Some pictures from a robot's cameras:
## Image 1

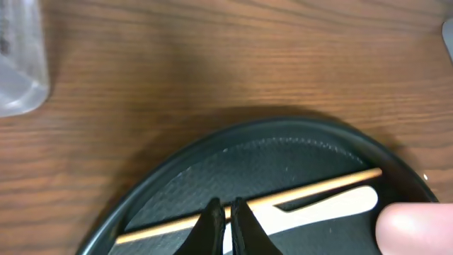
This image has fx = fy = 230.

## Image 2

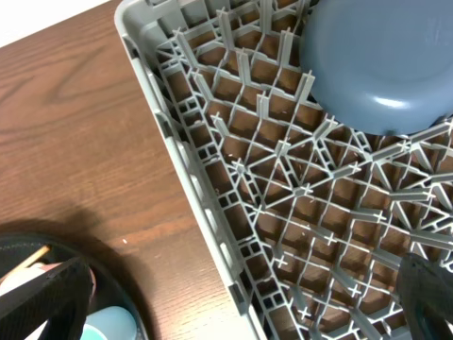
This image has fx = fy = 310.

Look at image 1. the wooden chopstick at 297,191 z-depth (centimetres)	20.0
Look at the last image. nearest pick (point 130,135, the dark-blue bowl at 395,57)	dark-blue bowl at 395,57
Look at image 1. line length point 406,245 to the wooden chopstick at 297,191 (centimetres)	9.5
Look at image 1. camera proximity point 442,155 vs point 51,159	point 51,159
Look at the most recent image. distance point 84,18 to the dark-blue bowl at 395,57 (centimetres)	42.5
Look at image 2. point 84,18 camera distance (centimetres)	45.7
